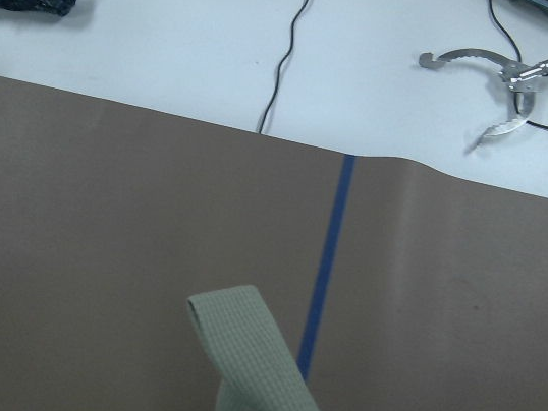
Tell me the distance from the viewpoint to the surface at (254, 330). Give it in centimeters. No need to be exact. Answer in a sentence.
The surface at (254, 330) sits 17 centimeters from the camera.
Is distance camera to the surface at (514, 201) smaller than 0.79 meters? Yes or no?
yes
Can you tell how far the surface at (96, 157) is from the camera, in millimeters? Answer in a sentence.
Relative to the camera, the surface at (96, 157) sits at a depth of 410 millimeters.
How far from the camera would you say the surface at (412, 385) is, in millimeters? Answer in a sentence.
Along the camera's viewing axis, the surface at (412, 385) is 335 millimeters out.
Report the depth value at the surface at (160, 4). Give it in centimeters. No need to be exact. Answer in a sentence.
The estimated depth of the surface at (160, 4) from the camera is 64 centimeters.
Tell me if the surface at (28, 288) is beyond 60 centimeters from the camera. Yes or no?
no
